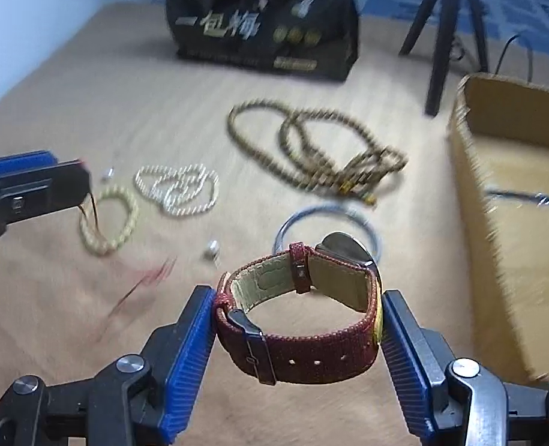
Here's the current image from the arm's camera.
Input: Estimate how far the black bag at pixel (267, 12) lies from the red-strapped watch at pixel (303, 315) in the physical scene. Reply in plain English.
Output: Roughly 32.4 cm in a straight line.
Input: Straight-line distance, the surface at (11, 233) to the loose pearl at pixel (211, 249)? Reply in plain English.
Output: It comes to 20.6 cm.
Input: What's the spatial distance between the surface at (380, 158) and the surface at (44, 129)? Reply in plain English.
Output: Approximately 38.4 cm.
